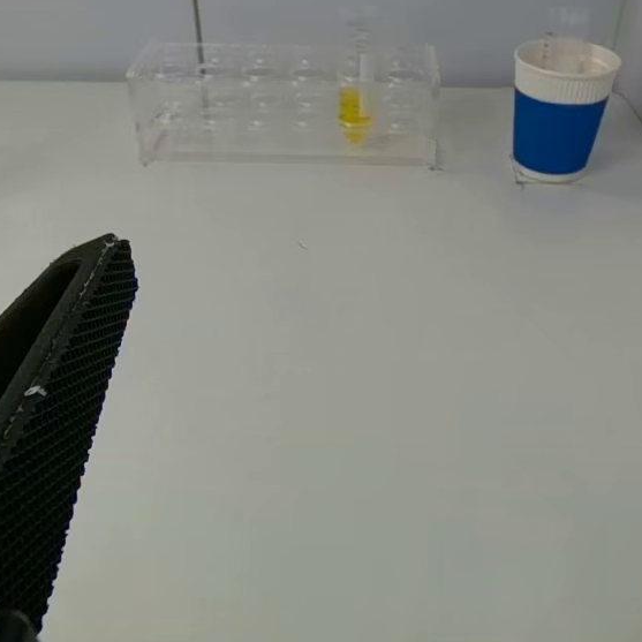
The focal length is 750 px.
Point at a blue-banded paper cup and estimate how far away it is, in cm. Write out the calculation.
Position in the image: (561, 84)
Edges: (563, 183), (568, 41)
Size in the image = sqrt((568 - 563)**2 + (183 - 41)**2) = 142 px
Actual size ~ 10.8 cm
Depth = focal length * actual size / size in the image = 750 * 10.8 / 142 = 57.0 cm
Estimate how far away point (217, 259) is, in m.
0.491
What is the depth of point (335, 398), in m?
0.393
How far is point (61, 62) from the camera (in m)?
0.744
